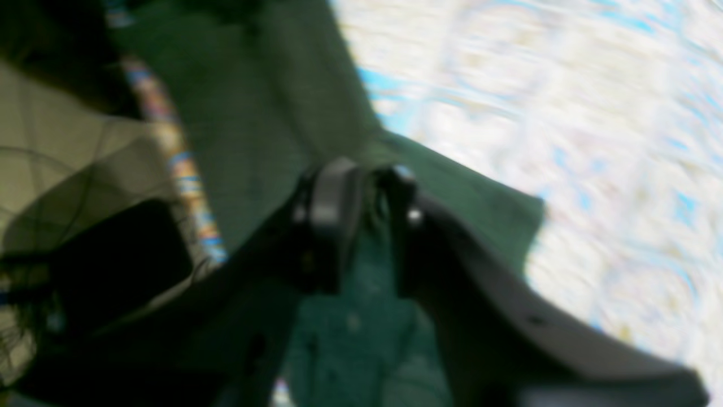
| measured distance the surface at <610, 103> to the surface at <705, 357> (inches) | 8 |
| the surface at <388, 114> distance to camera (inches) | 10 |
| farther item, the surface at <610, 103> vs the surface at <72, 124> | surface at <72, 124> |
| distance from the surface at <719, 90> to the surface at <181, 48> (inches) | 17 |
